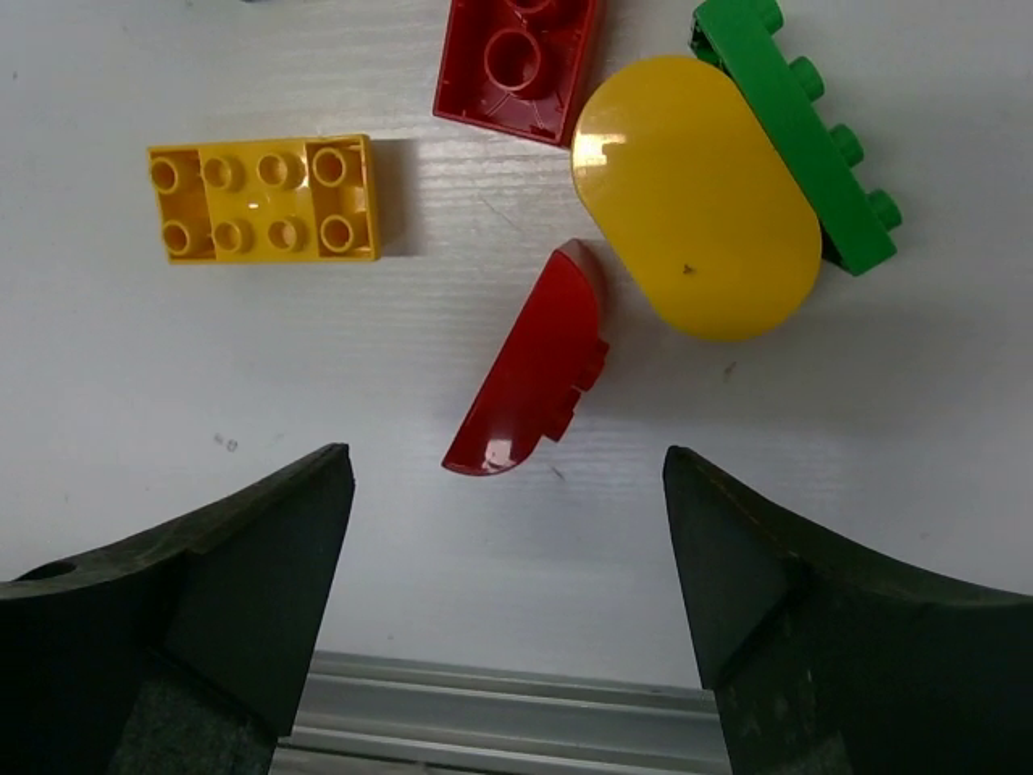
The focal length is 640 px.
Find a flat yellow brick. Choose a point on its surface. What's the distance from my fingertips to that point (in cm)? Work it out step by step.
Where the fingertips would meet: at (505, 464), depth ≈ 14.9 cm
Flat yellow brick: at (267, 197), depth ≈ 16.5 cm
Ahead = object depth − fingertip depth = 16.5 − 14.9 = 1.6 cm
Right of the fingertips ≈ -6.3 cm
Down from the fingertips ≈ -6.7 cm
Total distance = √(ahead² + right² + down²) = √(1.6² + (-6.3)² + (-6.7)²) = 9.3 cm
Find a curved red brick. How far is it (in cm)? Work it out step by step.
Pixel: (533, 364)
Edges: (502, 348), (585, 392)
Span in pixels = √((585 − 502)² + (392 − 348)²) = 94 px
Real span ≈ 2.3 cm
Depth = focal length × real span ÷ span in pixels = 640 × 2.3 ÷ 94 = 15.7 cm
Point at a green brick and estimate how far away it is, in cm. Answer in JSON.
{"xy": [799, 129], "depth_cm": 12.5}
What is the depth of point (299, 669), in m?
0.118
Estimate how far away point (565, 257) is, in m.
0.143
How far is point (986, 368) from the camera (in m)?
0.160
